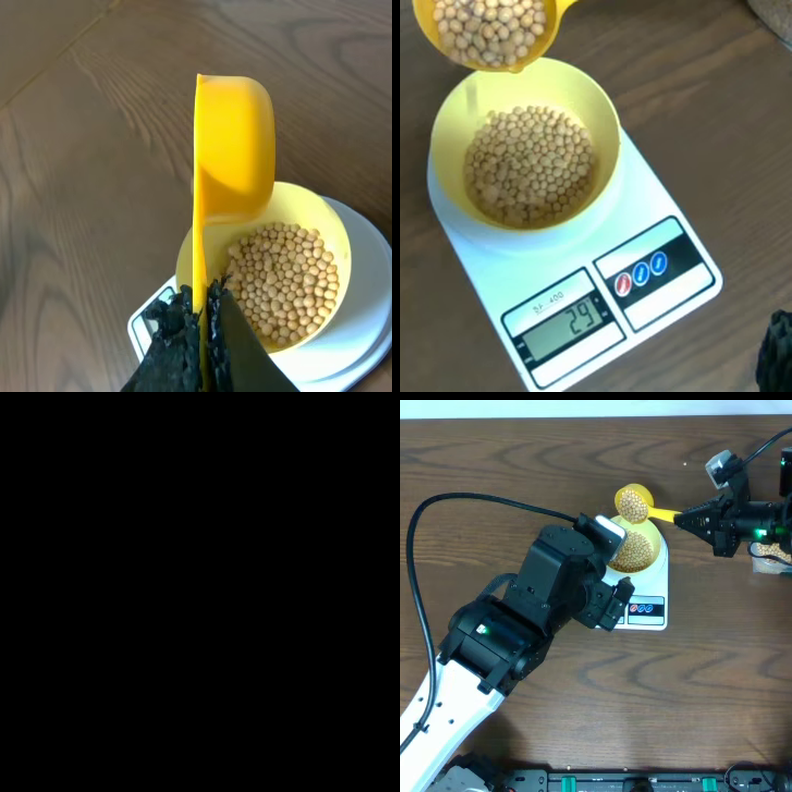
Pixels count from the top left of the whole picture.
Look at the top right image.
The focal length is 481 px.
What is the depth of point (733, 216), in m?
0.358
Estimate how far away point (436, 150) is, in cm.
30.2
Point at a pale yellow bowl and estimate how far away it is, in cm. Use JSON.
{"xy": [608, 126], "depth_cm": 31.0}
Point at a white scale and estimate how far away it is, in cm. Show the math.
Position in the image: (658, 217)
Edge pixels: (474, 286), (661, 185)
Size in pixels = sqrt((661 - 474)^2 + (286 - 185)^2) = 213 px
Actual size: about 15.1 cm
Distance = focal length * actual size / size in pixels = 481 * 15.1 / 213 = 34.1 cm
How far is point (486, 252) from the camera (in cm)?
33.8
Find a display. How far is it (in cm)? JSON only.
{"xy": [567, 320], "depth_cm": 32.3}
